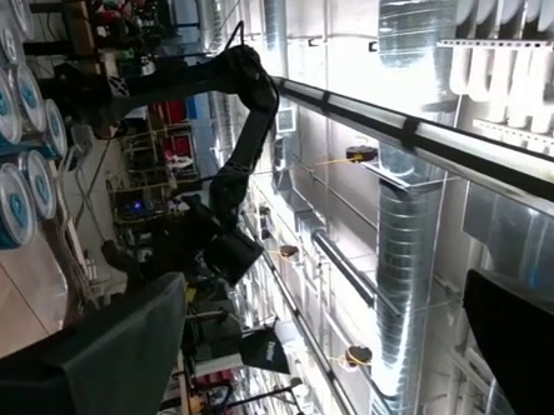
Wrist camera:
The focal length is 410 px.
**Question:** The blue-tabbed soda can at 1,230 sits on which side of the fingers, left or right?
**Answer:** left

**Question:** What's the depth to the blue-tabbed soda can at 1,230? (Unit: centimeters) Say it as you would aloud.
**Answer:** twenty-three centimetres

